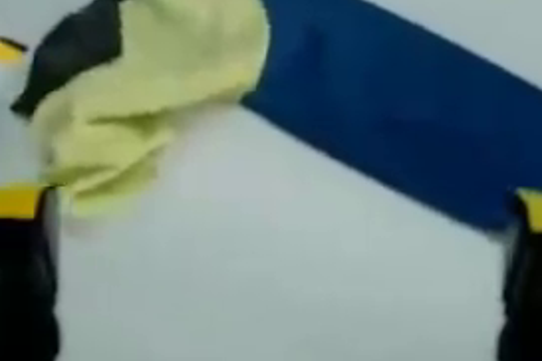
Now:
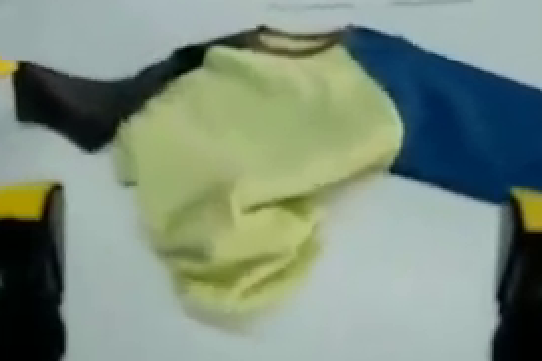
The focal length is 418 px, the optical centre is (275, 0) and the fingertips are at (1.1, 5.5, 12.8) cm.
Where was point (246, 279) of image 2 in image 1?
[79, 185]
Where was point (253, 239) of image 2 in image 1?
[91, 148]
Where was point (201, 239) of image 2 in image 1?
[55, 144]
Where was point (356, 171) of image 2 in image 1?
[208, 97]
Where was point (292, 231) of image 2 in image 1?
[129, 147]
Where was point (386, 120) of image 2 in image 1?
[255, 51]
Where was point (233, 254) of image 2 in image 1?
[71, 160]
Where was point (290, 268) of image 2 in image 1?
[119, 183]
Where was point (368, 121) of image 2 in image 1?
[239, 51]
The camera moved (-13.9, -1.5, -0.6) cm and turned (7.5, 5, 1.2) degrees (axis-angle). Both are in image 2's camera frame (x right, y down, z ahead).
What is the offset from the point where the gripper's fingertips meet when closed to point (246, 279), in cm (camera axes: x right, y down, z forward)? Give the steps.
Match in image 1: (79, 185)
Lens distortion: too large to triangulate
Depth by eye ≈ 23.0 cm
Right of the camera ≈ -1.9 cm
Down from the camera ≈ 18.4 cm
Offset = (right, down, depth) − fingertips = (-1.9, 18.4, 23.0) − (1.1, 5.5, 12.8) = (-3.0, 12.9, 10.2) cm
Would the fingertips close on that exact spot? no
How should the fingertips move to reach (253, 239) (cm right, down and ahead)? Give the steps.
Match in image 1: (91, 148)
Lens distortion: too large to triangulate
Depth by eye ≈ 24.6 cm
Right of the camera ≈ -1.5 cm
Down from the camera ≈ 15.9 cm
Offset = (right, down, depth) − fingertips = (-1.5, 15.9, 24.6) − (1.1, 5.5, 12.8) = (-2.6, 10.4, 11.8) cm
Would the fingertips close on that exact spot? no
